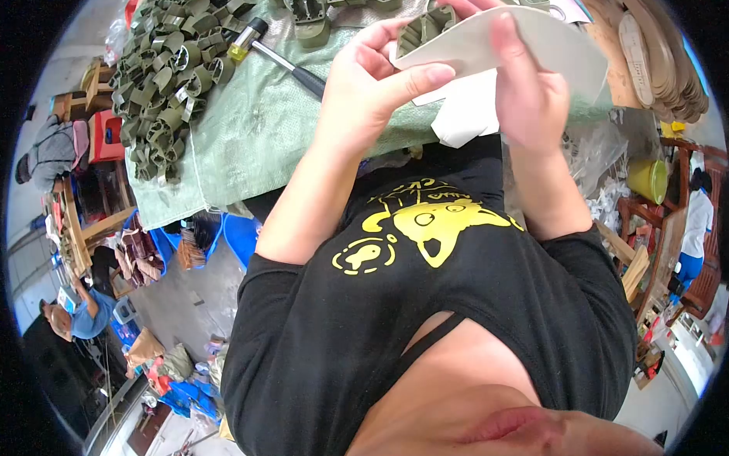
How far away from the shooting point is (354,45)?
13.9cm

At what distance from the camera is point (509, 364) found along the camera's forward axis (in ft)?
0.427

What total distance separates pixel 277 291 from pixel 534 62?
294 millimetres

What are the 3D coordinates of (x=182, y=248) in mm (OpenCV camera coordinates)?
(-1096, 117, 1132)

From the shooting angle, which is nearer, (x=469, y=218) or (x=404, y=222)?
(x=469, y=218)

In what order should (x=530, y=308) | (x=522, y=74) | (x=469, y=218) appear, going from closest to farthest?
(x=522, y=74), (x=530, y=308), (x=469, y=218)

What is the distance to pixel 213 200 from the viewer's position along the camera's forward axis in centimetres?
36.4

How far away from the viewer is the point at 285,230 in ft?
0.879

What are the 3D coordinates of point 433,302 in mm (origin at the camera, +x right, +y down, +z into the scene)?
(56, 60, 181)

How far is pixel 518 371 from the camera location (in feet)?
0.404

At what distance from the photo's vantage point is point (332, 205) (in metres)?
0.255

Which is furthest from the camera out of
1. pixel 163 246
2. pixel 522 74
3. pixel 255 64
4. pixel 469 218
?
pixel 163 246

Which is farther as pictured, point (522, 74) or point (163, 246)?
point (163, 246)

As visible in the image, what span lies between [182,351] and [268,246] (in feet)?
9.547

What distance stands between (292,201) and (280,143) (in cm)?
14.1

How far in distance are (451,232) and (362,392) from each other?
16.3 centimetres

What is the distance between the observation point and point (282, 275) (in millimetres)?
259

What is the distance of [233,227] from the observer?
1122mm

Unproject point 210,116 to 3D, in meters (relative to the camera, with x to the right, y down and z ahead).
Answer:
(-0.277, -0.198, 0.328)

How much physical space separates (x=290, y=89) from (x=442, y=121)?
0.234 m

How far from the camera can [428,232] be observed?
0.772 ft

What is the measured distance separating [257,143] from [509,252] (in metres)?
0.372
